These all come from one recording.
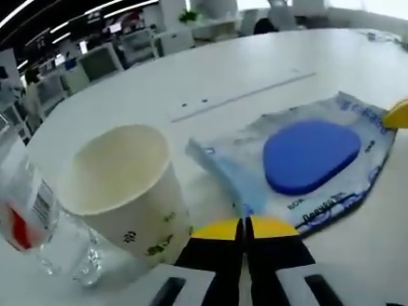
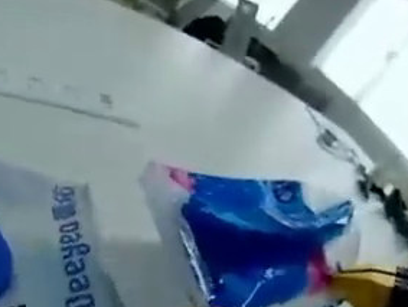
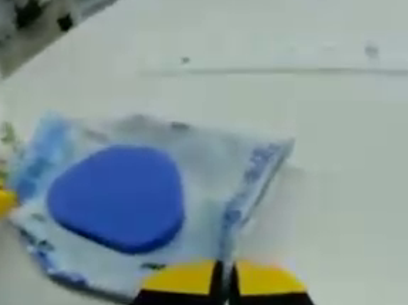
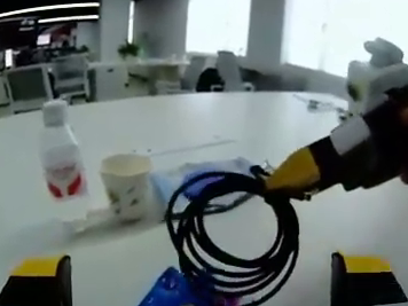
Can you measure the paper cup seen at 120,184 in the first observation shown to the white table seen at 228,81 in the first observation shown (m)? 0.301 meters.
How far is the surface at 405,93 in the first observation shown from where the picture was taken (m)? 0.202 meters.
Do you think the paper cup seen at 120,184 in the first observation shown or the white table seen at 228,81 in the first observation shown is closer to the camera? The paper cup.
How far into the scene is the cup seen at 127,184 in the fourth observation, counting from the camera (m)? 0.297 meters.
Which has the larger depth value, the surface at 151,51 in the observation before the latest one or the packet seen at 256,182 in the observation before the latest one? The surface at 151,51 in the observation before the latest one.
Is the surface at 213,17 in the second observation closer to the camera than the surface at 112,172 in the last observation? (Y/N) N.
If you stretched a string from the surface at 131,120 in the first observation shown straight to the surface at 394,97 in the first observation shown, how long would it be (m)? 0.455 meters.
